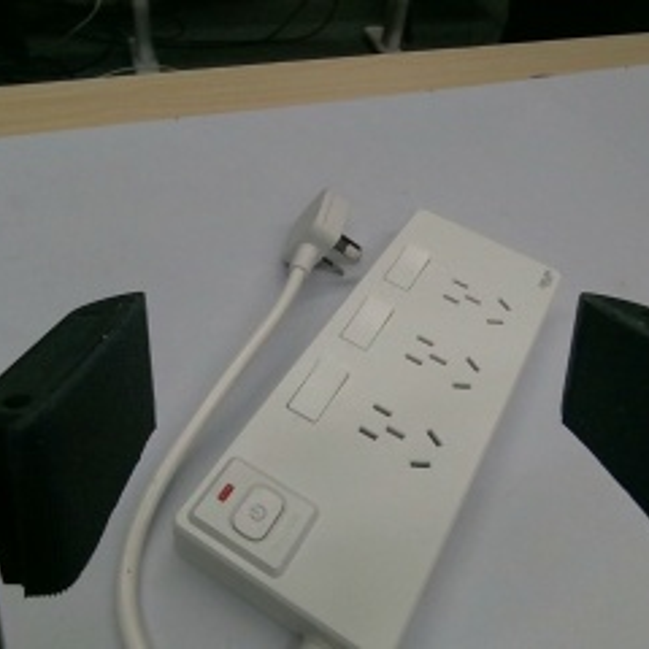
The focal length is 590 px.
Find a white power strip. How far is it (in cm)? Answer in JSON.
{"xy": [320, 512], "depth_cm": 21.1}
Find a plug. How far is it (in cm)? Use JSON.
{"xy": [320, 244], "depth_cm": 29.6}
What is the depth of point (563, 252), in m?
0.351
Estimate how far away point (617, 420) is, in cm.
9.4
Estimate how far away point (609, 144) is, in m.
0.431
